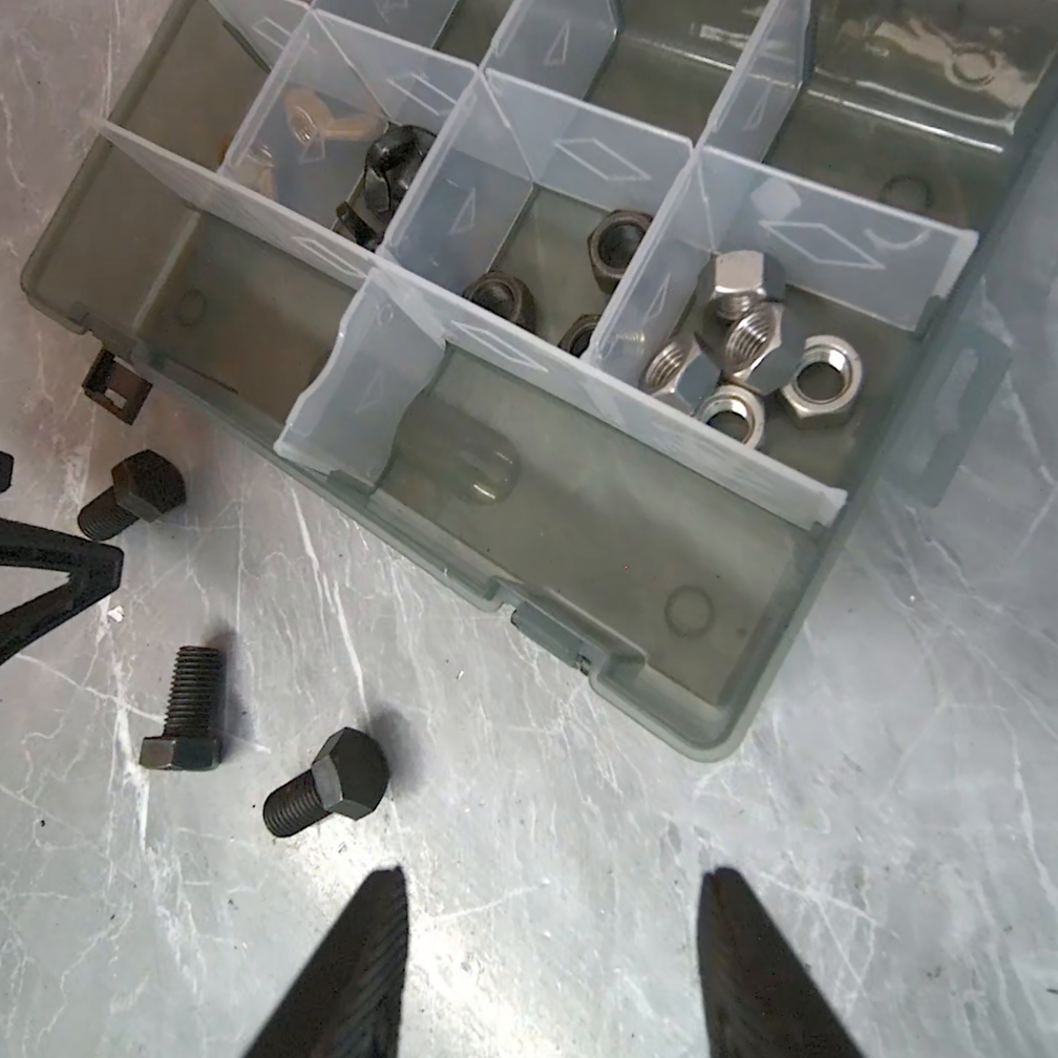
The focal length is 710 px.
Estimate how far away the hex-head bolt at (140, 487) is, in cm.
27.3
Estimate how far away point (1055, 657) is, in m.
0.194
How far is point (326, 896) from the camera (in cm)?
24.2
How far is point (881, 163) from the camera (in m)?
0.229
